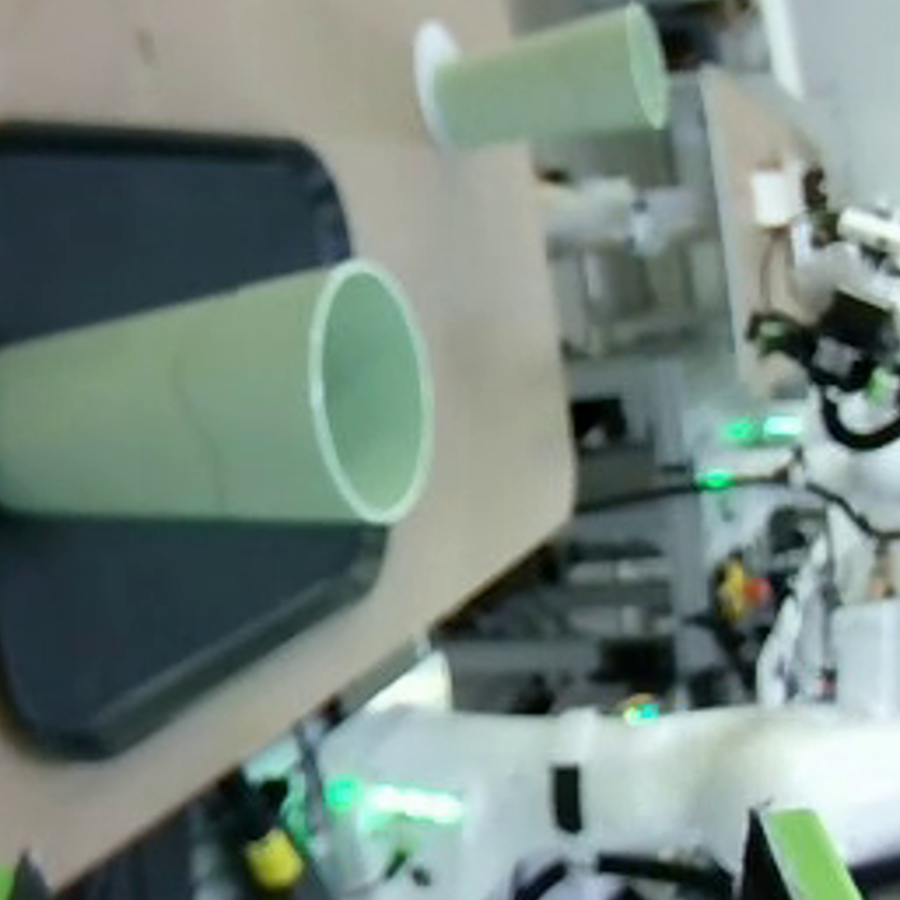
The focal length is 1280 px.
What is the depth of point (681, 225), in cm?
228.1
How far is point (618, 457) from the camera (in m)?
2.466
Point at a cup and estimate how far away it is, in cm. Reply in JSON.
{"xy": [267, 400], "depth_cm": 39.0}
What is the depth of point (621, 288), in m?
3.205
